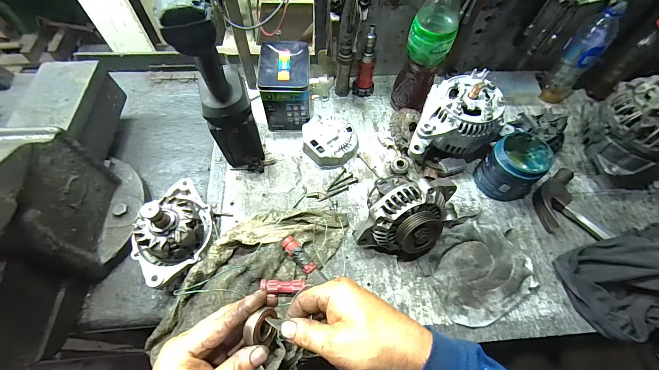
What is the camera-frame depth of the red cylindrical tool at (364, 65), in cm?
63.9
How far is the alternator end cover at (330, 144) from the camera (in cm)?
61.0
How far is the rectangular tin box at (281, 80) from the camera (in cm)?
61.5
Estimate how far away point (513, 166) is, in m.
0.503
